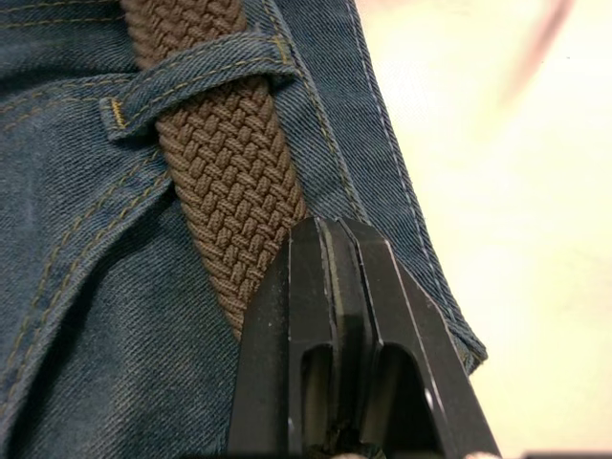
Operator: From the camera, how far is the braided belt at (226, 181) in centimeters? Digits only.
Robot: 8.9
Operator: What's the distance from my viewpoint to pixel (436, 291) in centimeters? Digits only.
Robot: 9.8
Operator: the depth at pixel (350, 163) in centimeters? Digits only.
Robot: 10.4
Operator: Guess how far pixel (158, 364) is from the lens. (Unit: centimeters) Digits only.
Robot: 8.4
Operator: Pixel (337, 60) vs pixel (147, 246): is the first one nearer the camera? (Y/N)
Robot: N
Operator: How far is pixel (59, 362) from where the picture was taken in centimeters? Digits only.
Robot: 8.2
